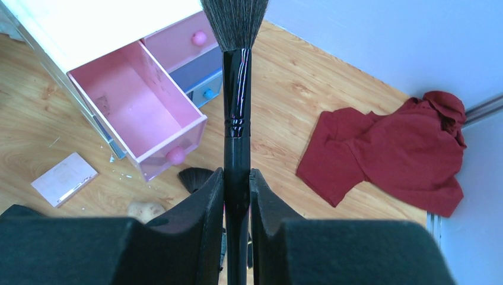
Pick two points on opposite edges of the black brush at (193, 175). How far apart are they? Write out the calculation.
Actual size ≈ 4.2 cm
Endpoints: (184, 185), (201, 168)
Size in the image = √((201 - 184)² + (185 - 168)²) = 24 px
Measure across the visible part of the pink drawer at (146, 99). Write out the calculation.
Actual size ≈ 7.7 cm
Endpoints: (107, 131), (172, 80)
Size in the image = √((172 - 107)² + (131 - 80)²) = 83 px
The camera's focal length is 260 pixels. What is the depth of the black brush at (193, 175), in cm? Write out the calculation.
Distance = focal length × actual size / size in the image = 260 × 4.2 / 24 = 45.5 cm
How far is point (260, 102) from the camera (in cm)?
54.9
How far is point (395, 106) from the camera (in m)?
0.651
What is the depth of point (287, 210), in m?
0.086
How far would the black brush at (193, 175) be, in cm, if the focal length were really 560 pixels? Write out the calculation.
Distance = focal length × actual size / size in the image = 560 × 4.2 / 24 = 98.0 cm
